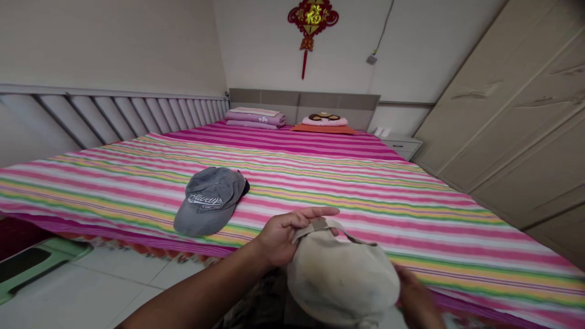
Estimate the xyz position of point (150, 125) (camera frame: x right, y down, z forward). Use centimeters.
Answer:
(-113.0, -45.3, 119.4)

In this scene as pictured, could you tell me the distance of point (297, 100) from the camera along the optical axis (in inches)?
76.62

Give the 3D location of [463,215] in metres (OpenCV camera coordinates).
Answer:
(0.641, 0.238, 0.516)

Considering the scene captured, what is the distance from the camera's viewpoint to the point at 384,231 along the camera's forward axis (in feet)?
1.468

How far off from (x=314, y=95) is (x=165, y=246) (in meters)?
2.264

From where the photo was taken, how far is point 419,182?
71.8 cm

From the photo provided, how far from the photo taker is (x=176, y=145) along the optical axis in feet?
3.330

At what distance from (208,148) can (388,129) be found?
7.376 ft

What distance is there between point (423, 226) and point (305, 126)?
4.847 feet

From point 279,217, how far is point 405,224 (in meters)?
0.506

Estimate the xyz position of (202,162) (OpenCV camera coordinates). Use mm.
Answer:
(-470, -28, 806)

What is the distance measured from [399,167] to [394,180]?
0.225 metres

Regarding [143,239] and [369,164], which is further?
[369,164]

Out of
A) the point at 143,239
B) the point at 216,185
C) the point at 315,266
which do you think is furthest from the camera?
the point at 143,239

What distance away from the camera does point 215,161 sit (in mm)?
826

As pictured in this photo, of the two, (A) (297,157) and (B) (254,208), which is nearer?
(B) (254,208)

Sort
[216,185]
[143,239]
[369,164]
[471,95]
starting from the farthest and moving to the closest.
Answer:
[471,95] > [369,164] > [143,239] > [216,185]

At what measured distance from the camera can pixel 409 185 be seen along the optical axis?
0.679 m

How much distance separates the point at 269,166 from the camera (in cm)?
77.7

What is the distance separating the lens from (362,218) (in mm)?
486

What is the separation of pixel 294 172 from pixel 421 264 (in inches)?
22.06

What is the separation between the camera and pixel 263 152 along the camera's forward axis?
959 millimetres

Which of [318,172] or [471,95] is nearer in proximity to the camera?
[318,172]
